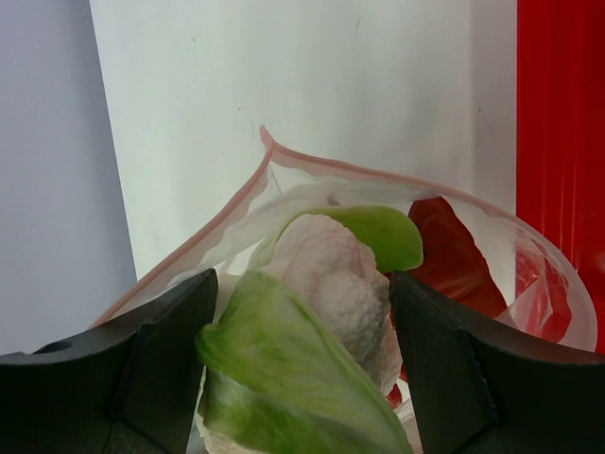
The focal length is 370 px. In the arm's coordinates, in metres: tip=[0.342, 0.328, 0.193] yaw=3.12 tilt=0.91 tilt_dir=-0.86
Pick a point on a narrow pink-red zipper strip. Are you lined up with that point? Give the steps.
Narrow pink-red zipper strip: at (252, 185)
Where the gripper would land if lowered straight down: (301, 279)
Error right in the picture ~ -0.222 m
Error up in the picture ~ 0.004 m
Picture right, in the arm's axes = (cos(yaw), sin(yaw)) = (cos(3.12), sin(3.12)) = (-1.000, 0.022)
Picture up, in the arm's axes = (-sin(yaw), cos(yaw)) = (-0.022, -1.000)
Move = error right * picture right + error up * picture up = -0.222 * (-1.000, 0.022) + 0.004 * (-0.022, -1.000) = (0.222, -0.009) m
New position = tip + move = (0.342, 0.328) + (0.222, -0.009) = (0.564, 0.319) m
Length of the move = sqrt(0.222**2 + (-0.009)**2) = 0.222 m
Lined up (within 0.02 m)? 0.222 >= 0.02, so no
